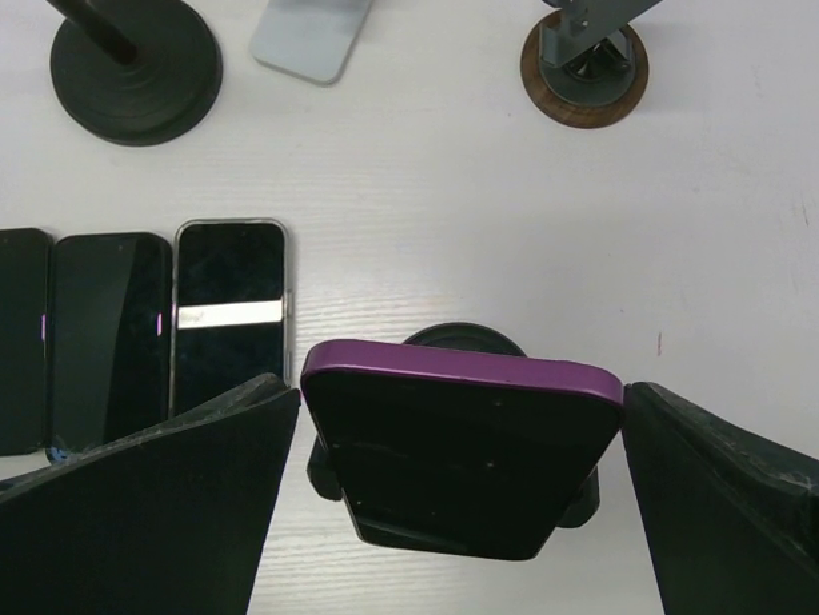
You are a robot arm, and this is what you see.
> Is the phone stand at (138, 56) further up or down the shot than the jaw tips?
Up
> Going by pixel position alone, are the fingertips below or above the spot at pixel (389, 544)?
Above
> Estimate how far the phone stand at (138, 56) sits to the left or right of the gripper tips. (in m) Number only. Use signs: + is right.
-0.220
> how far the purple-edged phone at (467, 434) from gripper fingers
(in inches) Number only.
0.7
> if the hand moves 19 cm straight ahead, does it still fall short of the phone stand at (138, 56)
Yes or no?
Yes
